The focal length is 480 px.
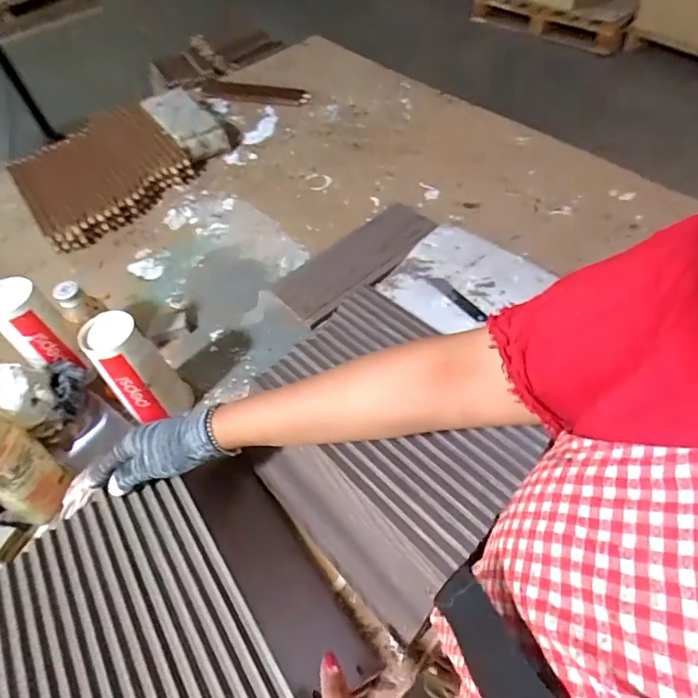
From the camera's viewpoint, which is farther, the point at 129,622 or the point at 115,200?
the point at 115,200

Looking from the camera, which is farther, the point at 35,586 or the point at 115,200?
the point at 115,200

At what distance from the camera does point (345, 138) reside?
3.537ft

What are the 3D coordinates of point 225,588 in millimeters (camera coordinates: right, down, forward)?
(-110, 212, 424)

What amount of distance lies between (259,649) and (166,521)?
155 millimetres

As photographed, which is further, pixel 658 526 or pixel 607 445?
pixel 607 445

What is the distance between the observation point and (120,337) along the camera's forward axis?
0.550 meters

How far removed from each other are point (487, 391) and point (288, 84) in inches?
48.44

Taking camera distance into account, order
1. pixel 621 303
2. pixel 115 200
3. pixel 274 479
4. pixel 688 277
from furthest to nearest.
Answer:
pixel 115 200
pixel 274 479
pixel 621 303
pixel 688 277

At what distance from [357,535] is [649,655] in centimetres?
33.4

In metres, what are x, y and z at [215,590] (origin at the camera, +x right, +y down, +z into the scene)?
(-0.119, 0.215, 0.426)

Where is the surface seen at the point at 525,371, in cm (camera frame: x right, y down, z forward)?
(11.1, 1.4, 30.0)

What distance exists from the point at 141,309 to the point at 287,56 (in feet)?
2.901

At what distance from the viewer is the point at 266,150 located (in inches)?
42.47

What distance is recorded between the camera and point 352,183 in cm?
97.1

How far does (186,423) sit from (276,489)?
153 millimetres

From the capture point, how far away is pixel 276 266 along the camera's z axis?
84.4 cm

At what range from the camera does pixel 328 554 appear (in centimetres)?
51.4

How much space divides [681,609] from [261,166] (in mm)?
1057

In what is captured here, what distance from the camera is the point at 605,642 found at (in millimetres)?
175

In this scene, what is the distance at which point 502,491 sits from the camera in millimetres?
439

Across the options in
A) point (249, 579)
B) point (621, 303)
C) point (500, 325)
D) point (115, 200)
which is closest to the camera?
point (621, 303)

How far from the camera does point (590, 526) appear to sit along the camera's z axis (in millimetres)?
197
